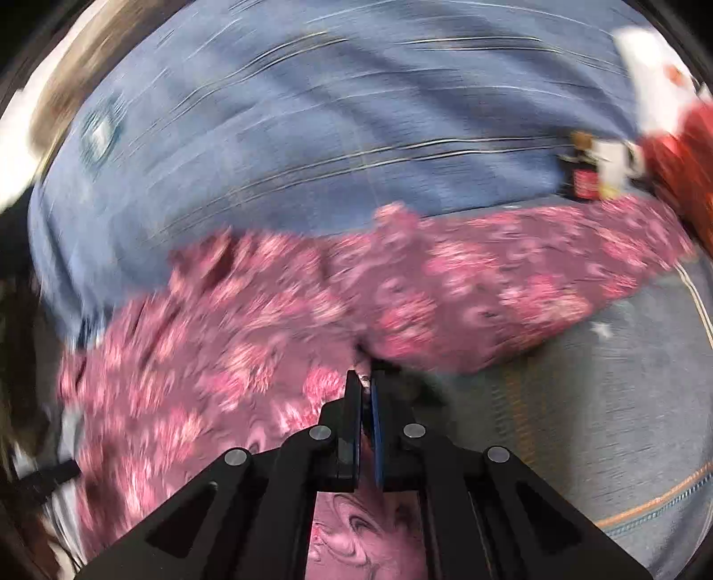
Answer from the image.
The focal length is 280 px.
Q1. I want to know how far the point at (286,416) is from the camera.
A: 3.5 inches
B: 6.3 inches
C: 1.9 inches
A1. B

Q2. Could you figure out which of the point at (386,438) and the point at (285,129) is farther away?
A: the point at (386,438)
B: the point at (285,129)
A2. B

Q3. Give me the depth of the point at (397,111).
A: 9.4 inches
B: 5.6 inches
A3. A

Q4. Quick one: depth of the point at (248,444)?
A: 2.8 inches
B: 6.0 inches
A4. B

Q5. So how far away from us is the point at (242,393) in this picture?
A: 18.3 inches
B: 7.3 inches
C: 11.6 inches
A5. B

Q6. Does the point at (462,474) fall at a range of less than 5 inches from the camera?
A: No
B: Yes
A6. B

